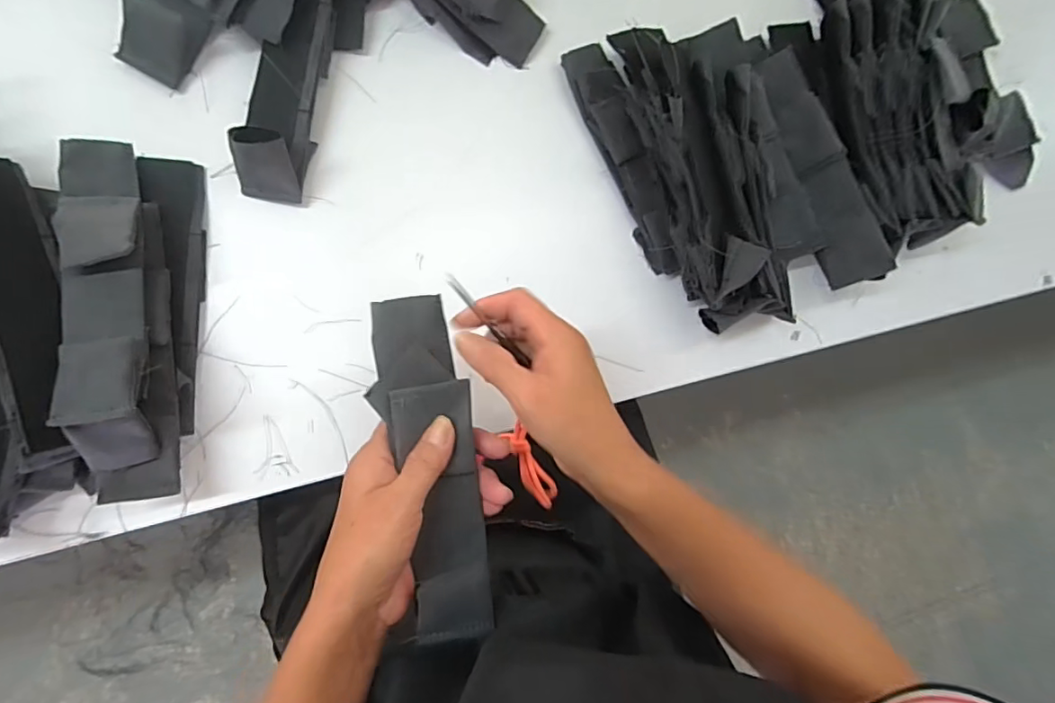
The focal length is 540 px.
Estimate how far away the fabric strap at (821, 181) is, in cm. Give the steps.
Edge pixels: (766, 58), (866, 281)
Physical size ≈ 20.1 cm
Size in pixels = sqrt((866 - 766)^2 + (281 - 58)^2) = 244 px
Distance from the camera = focal length * physical size / size in pixels = 540 * 20.1 / 244 = 44.5 cm
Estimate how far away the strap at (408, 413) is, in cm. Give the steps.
Edge pixels: (404, 296), (455, 638)
Physical size ≈ 19.2 cm
Size in pixels = sqrt((455 - 404)^2 + (638 - 296)^2) = 346 px
Distance from the camera = focal length * physical size / size in pixels = 540 * 19.2 / 346 = 30.0 cm
